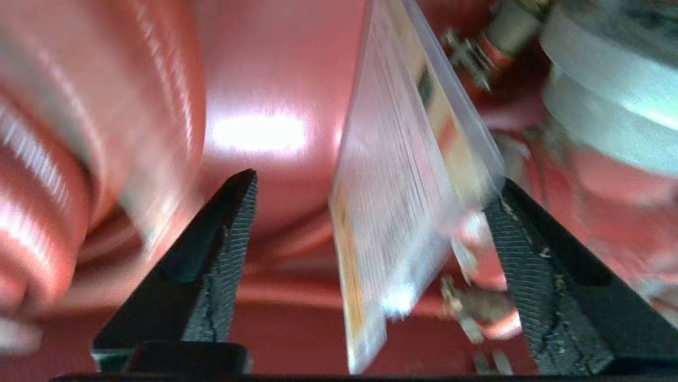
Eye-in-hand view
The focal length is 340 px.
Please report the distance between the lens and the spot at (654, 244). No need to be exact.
17 centimeters
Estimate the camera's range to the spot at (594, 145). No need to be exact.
14 centimeters
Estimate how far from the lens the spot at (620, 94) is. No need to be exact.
12 centimeters
